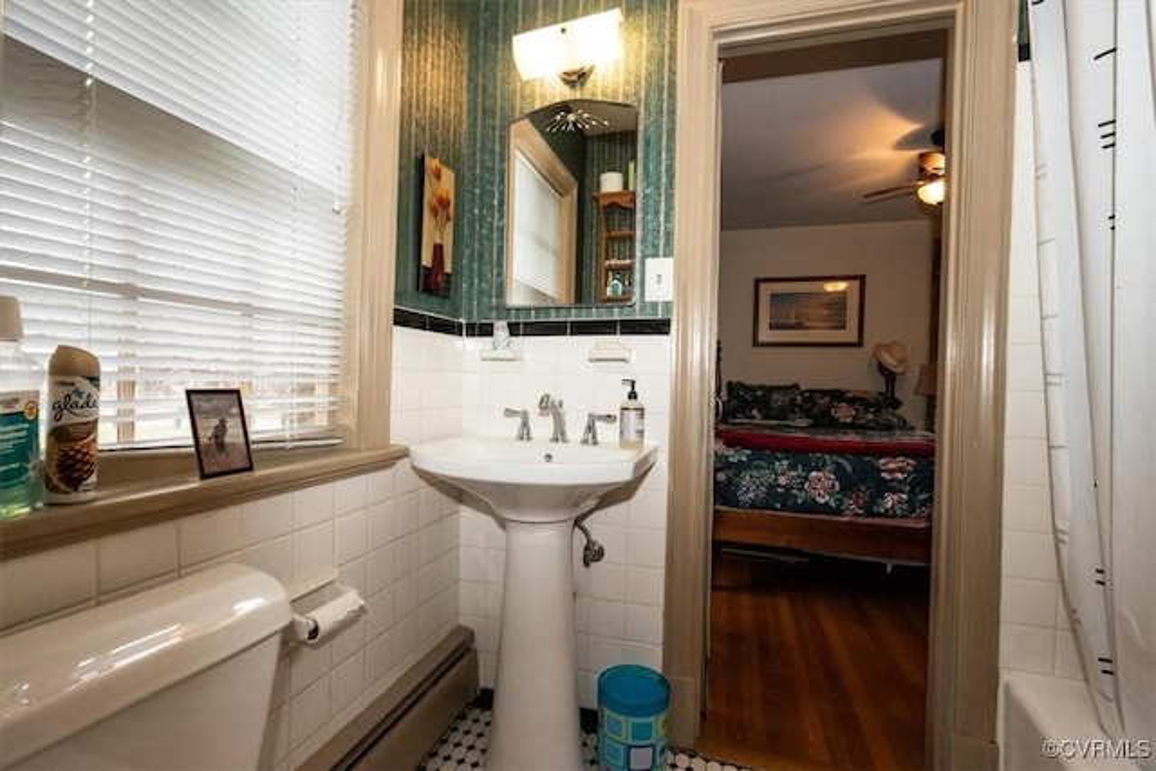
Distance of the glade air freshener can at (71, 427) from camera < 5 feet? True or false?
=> True
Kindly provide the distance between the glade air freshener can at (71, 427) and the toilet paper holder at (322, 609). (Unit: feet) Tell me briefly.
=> Close to 1.6 feet.
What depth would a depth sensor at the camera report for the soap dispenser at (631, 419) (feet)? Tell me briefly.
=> Close to 4.7 feet.
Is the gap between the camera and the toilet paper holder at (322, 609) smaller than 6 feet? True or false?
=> True
